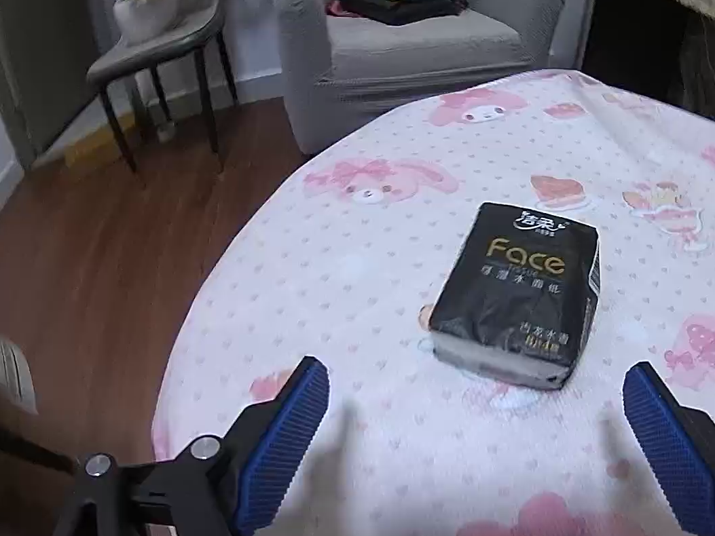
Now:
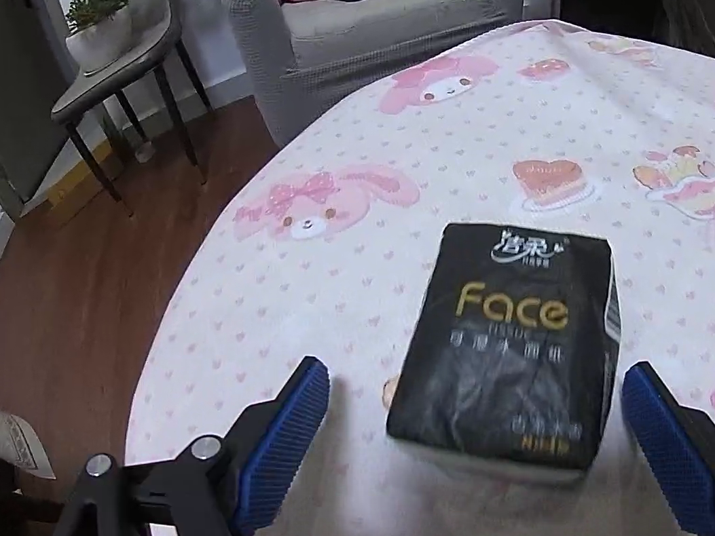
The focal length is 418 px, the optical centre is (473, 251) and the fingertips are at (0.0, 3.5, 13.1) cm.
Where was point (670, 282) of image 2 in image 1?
[641, 272]
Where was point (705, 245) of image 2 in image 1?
[671, 253]
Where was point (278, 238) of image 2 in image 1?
[342, 200]
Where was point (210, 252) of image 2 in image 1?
[281, 202]
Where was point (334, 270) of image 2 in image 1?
[388, 228]
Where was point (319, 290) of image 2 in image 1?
[375, 239]
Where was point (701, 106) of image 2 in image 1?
[688, 155]
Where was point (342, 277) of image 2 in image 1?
[394, 233]
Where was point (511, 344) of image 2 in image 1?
[524, 278]
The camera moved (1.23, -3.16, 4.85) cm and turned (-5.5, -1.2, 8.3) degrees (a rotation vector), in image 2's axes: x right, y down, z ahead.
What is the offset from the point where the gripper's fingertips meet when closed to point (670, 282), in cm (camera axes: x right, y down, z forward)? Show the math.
Match in image 1: (641, 272)
Lens distortion: large, but it mostly cancels out here
With the camera's turn undone = (641, 272) rotated by (5.5, 1.2, -8.3) degrees = (650, 207)
Parallax in y = 207 - 282 = -75 px
Pixels from centre = 207 - 251 = -44 px
Depth = (focal length * move down - pixels from centre * move ahead) / parallax = (418 * (-3.16) - (-44) * 4.85) / (-75) = (-1320.88 - (-213.4)) / (-75) = -1107.48 / (-75) = 14.8 cm
Right of the camera ≈ 7.6 cm
Down from the camera ≈ 1.2 cm
Offset = (right, down, depth) - fingertips = (7.6, 1.2, 14.8) - (0.0, 3.5, 13.1) = (7.6, -2.3, 1.7) cm
Between the fingers? no
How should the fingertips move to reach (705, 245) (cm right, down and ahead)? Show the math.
Match in image 1: (671, 253)
Lens distortion: large, but it mostly cancels out here
With the camera's turn undone = (671, 253) rotated by (5.5, 1.2, -8.3) degrees = (679, 183)
Parallax in y = 183 - 245 = -62 px
Pixels from centre = 183 - 251 = -68 px
Depth = (focal length * move down - pixels from centre * move ahead) / parallax = (418 * (-3.16) - (-68) * 4.85) / (-62) = (-1320.88 - (-329.8)) / (-62) = -991.08 / (-62) = 16.0 cm
Right of the camera ≈ 10.0 cm
Down from the camera ≈ -0.2 cm
Offset = (right, down, depth) - fingertips = (10.0, -0.2, 16.0) - (0.0, 3.5, 13.1) = (10.0, -3.7, 2.9) cm
Between the fingers? no
